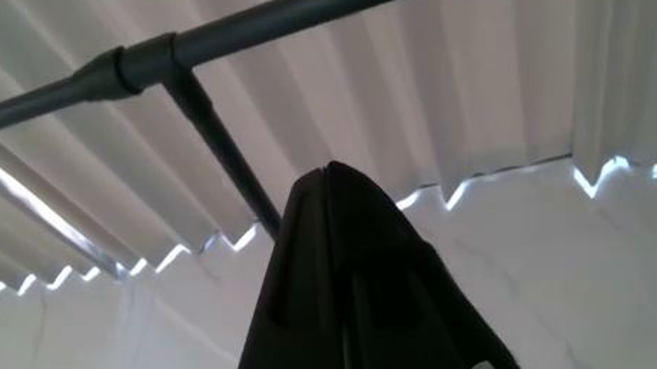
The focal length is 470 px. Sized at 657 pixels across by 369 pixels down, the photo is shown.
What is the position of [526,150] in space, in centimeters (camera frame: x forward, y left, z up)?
(140.7, -56.6, 9.6)

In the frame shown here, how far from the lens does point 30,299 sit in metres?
1.790

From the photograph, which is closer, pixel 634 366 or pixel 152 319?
pixel 634 366

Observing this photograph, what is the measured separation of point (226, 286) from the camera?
155.5 centimetres

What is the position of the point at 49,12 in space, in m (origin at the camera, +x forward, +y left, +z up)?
(0.956, 0.603, 0.373)

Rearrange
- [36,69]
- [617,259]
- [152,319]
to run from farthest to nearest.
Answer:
[152,319]
[617,259]
[36,69]

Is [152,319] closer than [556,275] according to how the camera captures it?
No

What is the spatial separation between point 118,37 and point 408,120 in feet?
2.492

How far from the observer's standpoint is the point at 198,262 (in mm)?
1645

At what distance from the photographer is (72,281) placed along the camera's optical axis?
1779 millimetres

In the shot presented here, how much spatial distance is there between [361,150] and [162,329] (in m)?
0.901

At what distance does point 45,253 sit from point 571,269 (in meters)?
1.756

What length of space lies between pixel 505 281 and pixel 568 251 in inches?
7.26

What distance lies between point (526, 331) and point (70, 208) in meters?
1.410

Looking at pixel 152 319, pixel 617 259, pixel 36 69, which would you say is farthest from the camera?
pixel 152 319

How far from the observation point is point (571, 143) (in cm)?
138.9

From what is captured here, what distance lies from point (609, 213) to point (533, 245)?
0.216 m

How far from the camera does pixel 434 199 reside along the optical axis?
5.005ft

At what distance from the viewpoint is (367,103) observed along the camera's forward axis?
123.4 centimetres

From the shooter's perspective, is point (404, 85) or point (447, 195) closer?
point (404, 85)

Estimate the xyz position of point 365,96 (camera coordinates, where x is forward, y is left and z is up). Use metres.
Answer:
(1.211, -0.090, 0.224)

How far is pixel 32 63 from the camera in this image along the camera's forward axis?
3.395 ft

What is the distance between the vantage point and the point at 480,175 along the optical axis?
149.8cm
